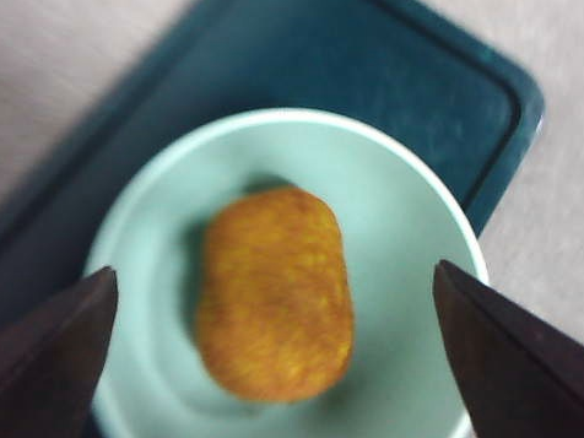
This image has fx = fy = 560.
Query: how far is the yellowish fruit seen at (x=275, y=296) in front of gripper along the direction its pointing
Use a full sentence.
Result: Ignoring sideways offset, the yellowish fruit seen at (x=275, y=296) is ahead of the fingertips along the gripper's axis by 4.6 cm.
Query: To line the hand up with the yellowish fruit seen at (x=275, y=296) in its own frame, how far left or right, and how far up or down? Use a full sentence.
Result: In the end effector's frame, pointing the fingers straight at the yellowish fruit seen at (x=275, y=296) calls for a shift of 0.2 cm to the left and 3.8 cm down.
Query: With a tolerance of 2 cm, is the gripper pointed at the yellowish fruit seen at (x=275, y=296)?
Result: No.
